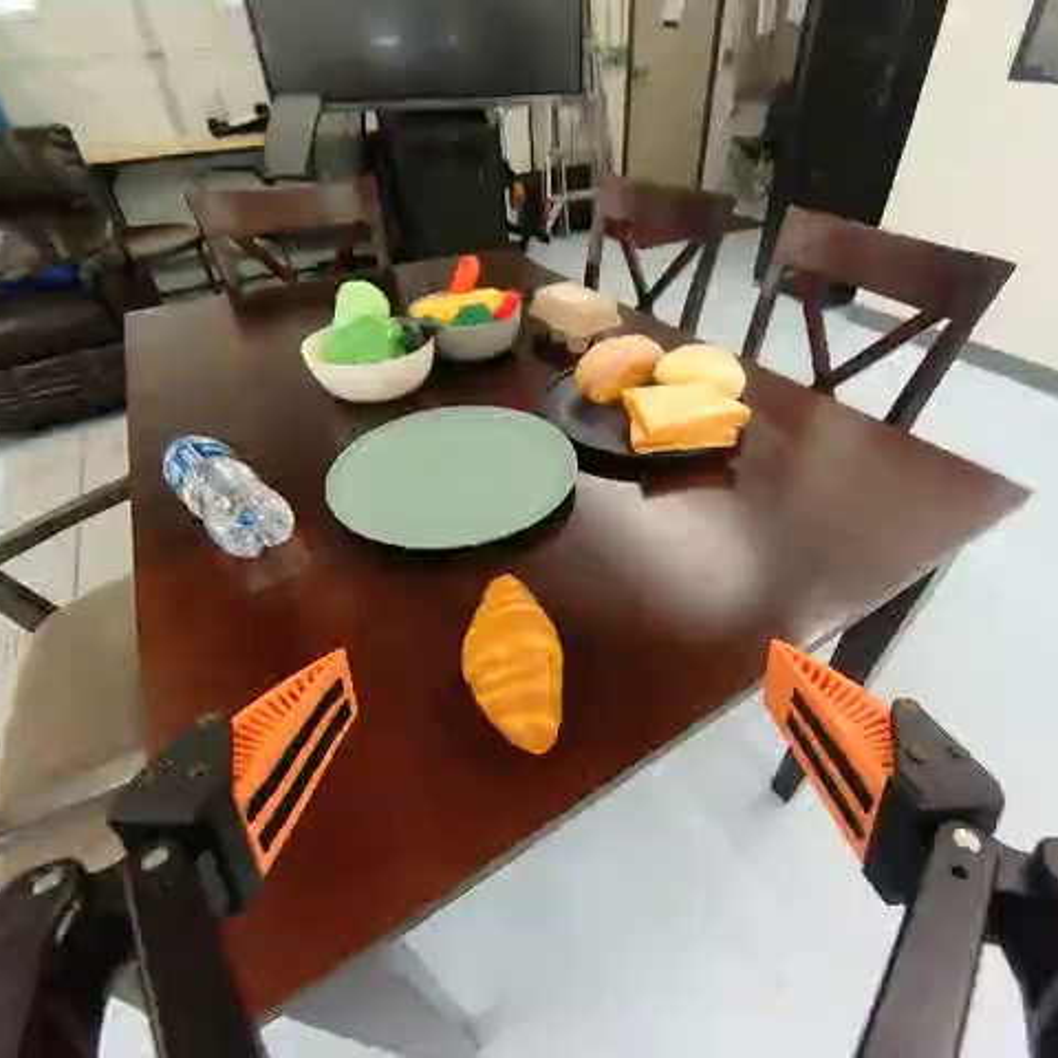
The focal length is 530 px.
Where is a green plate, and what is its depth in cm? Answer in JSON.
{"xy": [452, 477], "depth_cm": 55.1}
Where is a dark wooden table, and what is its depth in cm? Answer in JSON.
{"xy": [666, 594], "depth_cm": 43.6}
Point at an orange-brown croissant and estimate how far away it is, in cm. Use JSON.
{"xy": [514, 668], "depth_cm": 33.4}
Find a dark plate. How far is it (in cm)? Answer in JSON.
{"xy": [602, 428], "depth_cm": 63.2}
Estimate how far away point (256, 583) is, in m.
0.448
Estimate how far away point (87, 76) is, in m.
2.520
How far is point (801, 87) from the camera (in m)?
2.722
